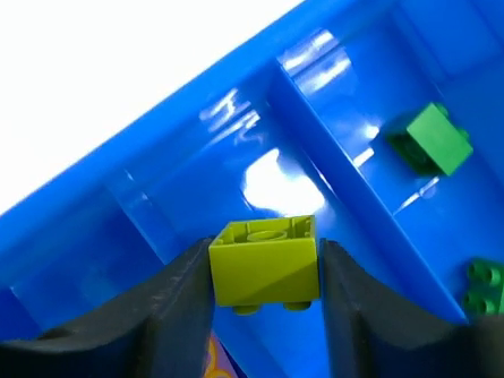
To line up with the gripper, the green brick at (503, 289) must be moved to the left in this image.
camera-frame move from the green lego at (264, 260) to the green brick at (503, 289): 11.1 centimetres to the right, 2.7 centimetres down and 8.3 centimetres forward
